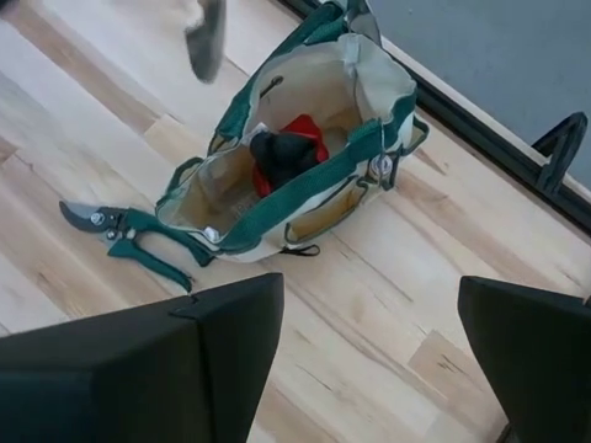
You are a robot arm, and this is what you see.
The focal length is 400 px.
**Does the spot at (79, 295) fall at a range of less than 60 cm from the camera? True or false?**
true

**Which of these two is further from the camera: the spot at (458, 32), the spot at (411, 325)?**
spot at (458, 32)

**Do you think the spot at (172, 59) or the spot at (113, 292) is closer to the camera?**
spot at (113, 292)

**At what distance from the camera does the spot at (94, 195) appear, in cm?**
42.6

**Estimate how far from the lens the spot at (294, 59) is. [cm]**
29.5

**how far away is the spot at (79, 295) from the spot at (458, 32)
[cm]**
151.6

